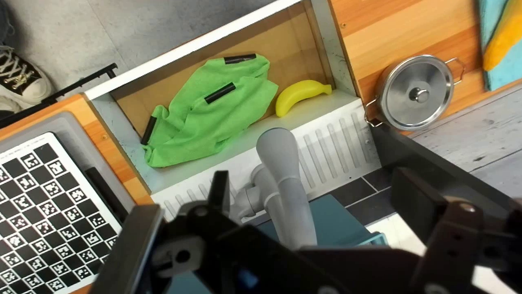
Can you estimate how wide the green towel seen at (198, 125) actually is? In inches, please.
4.4in
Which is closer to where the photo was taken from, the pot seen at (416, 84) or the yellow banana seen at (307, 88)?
The pot
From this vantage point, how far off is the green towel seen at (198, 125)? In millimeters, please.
474mm
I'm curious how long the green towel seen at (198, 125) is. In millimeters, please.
247mm
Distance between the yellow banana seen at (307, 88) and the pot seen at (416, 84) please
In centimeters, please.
15.4cm
